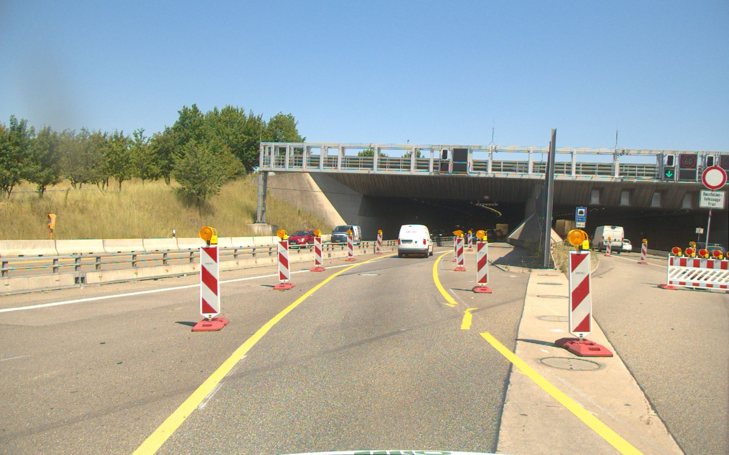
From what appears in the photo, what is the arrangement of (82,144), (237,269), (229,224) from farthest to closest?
(229,224), (82,144), (237,269)

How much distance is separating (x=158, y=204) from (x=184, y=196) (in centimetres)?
418

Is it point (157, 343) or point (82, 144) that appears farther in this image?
point (82, 144)

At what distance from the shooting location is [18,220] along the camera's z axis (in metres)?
36.6

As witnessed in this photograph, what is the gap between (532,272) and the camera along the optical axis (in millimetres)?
23503

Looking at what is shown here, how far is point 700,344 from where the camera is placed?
900cm

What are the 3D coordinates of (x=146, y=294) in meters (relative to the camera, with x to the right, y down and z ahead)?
(-5.36, 1.60, 14.66)

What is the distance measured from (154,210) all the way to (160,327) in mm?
42891

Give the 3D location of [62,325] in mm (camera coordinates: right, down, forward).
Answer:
(-5019, 1573, 9986)

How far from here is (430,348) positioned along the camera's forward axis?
26.2 ft

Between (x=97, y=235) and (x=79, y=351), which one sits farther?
(x=97, y=235)

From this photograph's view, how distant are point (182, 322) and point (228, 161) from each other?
6224cm

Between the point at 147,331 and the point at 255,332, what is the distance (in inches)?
62.5

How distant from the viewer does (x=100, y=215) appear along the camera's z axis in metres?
43.2

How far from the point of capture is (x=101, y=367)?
6659mm

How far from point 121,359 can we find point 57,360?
28.0 inches

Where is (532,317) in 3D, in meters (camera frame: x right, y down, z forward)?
(2.94, 1.62, 11.10)

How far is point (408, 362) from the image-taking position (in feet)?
23.3

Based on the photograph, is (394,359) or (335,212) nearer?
(394,359)

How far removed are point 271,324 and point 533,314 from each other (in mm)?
4921

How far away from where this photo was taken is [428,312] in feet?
38.1

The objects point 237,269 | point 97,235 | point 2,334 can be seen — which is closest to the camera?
point 2,334

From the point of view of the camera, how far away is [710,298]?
16.8 m
